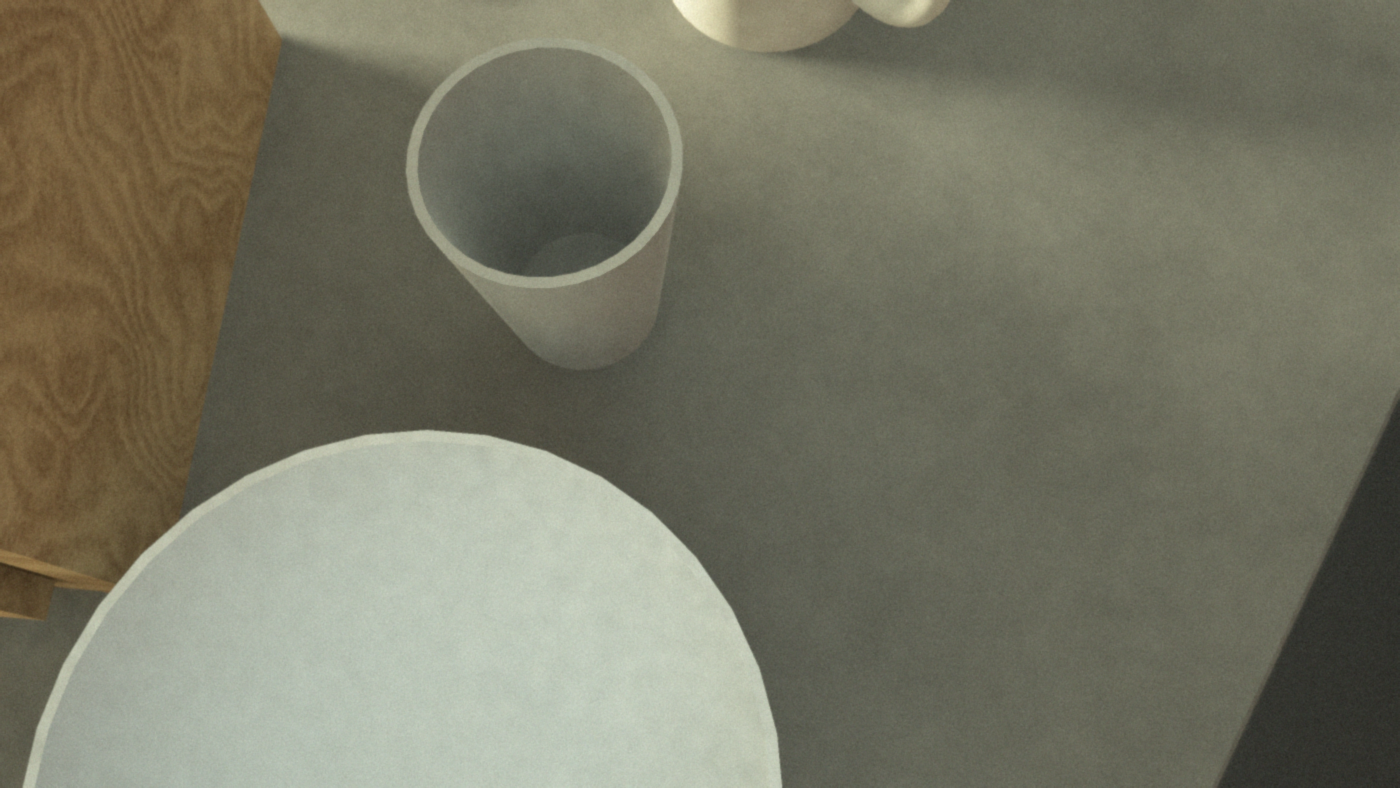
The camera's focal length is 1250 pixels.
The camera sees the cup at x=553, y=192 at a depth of 0.404 m.
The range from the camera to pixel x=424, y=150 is 0.334 m.
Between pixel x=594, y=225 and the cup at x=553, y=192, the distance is 0.025 m.
